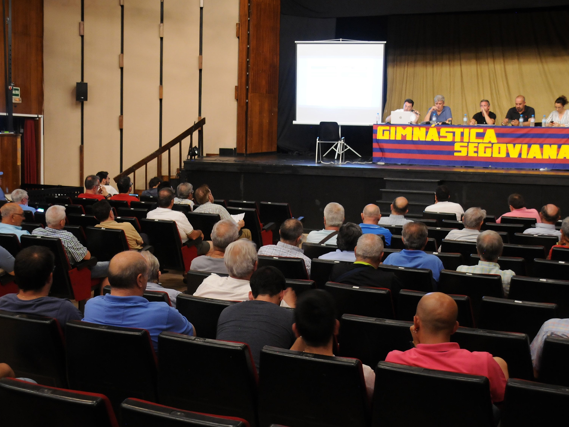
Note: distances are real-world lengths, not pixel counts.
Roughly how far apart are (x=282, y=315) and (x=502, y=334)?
34.5 inches

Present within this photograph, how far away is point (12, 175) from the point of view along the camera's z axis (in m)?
10.2

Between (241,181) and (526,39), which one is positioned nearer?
(241,181)

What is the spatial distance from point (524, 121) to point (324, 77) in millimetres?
3713

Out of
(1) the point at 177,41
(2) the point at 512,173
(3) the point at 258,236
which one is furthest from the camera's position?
(1) the point at 177,41

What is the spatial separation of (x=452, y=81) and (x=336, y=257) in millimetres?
10282

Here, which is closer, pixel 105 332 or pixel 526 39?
pixel 105 332

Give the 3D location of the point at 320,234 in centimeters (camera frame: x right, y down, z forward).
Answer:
(31, 18, 512)

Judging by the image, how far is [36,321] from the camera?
2.37 meters

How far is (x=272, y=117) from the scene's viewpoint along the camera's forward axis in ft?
40.1

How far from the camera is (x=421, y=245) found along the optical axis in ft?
13.1

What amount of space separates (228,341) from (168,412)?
24.3 inches

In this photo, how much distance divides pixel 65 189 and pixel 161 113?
8.19 ft

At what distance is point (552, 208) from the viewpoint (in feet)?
18.0

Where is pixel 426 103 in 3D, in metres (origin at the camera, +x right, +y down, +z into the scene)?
(3.16, -2.46, 13.49)

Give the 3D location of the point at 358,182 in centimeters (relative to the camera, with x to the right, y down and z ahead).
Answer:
(109, -45, 889)

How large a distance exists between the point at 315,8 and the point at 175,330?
406 inches

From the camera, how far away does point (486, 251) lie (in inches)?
147

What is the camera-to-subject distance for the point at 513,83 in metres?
13.0

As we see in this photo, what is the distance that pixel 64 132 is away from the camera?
12.1 metres

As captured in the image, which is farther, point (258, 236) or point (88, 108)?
point (88, 108)

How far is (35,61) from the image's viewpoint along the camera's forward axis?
11.8m

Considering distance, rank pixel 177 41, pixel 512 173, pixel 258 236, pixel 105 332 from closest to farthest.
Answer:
1. pixel 105 332
2. pixel 258 236
3. pixel 512 173
4. pixel 177 41
